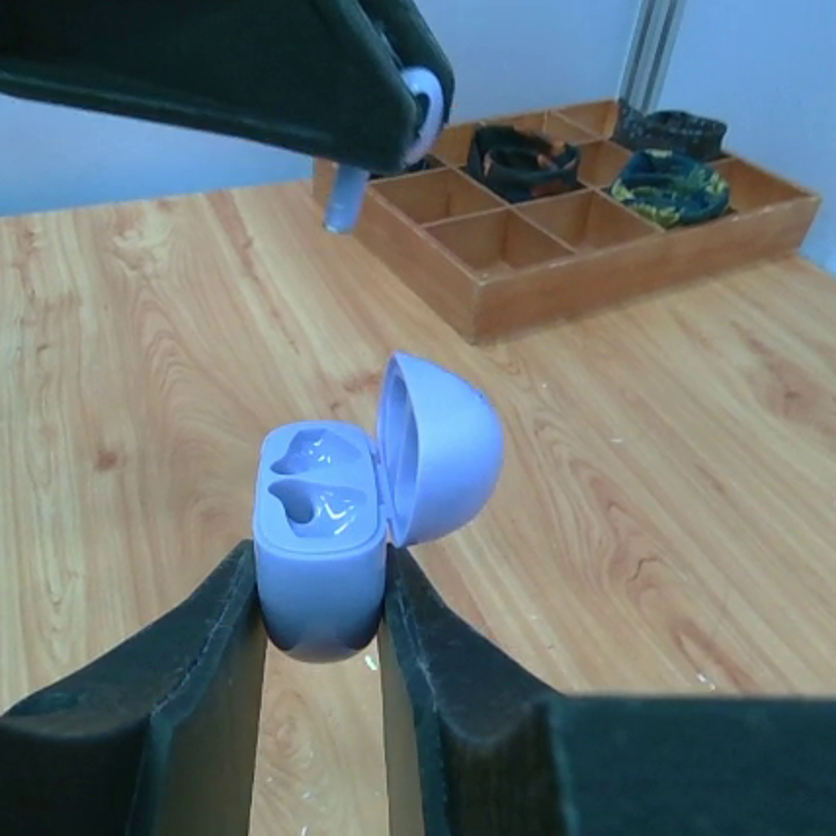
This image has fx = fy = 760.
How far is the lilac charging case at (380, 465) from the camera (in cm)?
11.6
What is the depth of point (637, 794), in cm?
3.2
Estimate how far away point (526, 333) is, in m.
0.546
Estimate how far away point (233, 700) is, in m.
0.101
